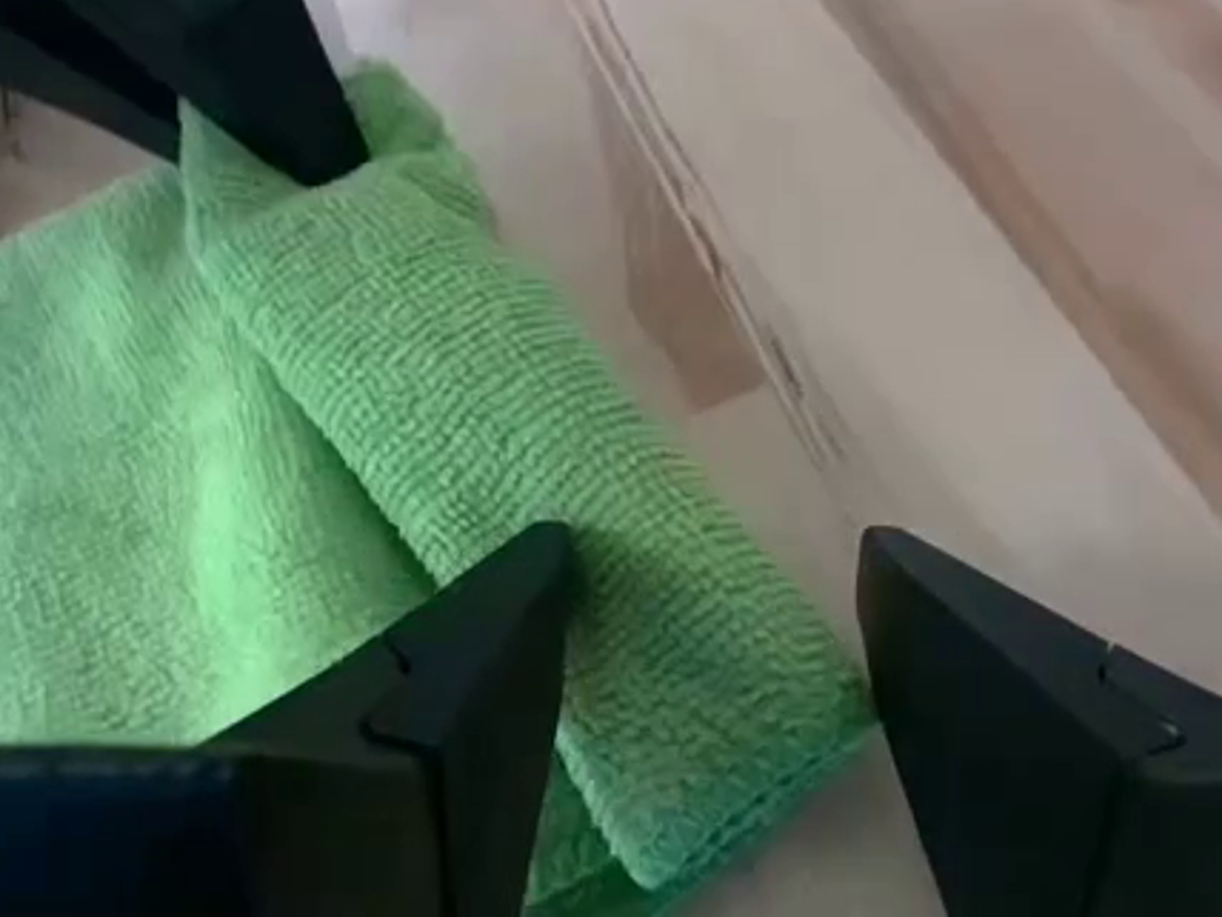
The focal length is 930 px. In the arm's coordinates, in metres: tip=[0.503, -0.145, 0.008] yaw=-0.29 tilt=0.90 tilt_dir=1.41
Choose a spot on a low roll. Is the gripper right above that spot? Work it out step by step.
Low roll: pixel (452, 378)
Spot straight below the gripper: (732, 572)
Gap right in the picture: about -0.033 m
Gap up in the picture: about 0.024 m
Picture right, in the arm's axes = (cos(yaw), sin(yaw)) = (cos(-0.29), sin(-0.29)) = (0.958, -0.286)
Picture up, in the arm's axes = (-sin(yaw), cos(yaw)) = (0.286, 0.958)
Move = gap right * picture right + gap up * picture up = -0.033 * (0.958, -0.286) + 0.024 * (0.286, 0.958) = (-0.025, 0.032) m
Goal = tip + move = (0.503, -0.145) + (-0.025, 0.032) = (0.478, -0.113) m
Length of the move = sqrt((-0.025)^2 + 0.032^2) = 0.041 m
Lined up (within 0.02 m)? 0.041 >= 0.02, so no
